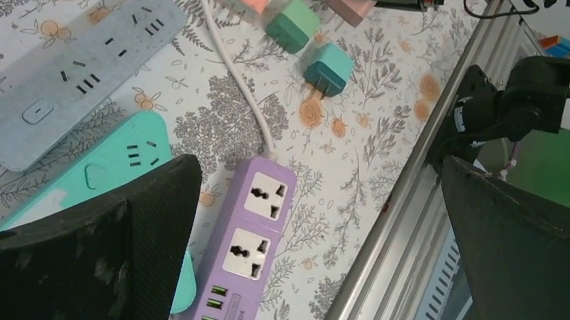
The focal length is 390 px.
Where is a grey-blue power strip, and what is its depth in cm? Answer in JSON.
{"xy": [41, 110], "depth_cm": 26.5}
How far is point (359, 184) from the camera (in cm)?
43.6
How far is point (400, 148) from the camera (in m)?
0.484
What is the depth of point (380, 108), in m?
0.480
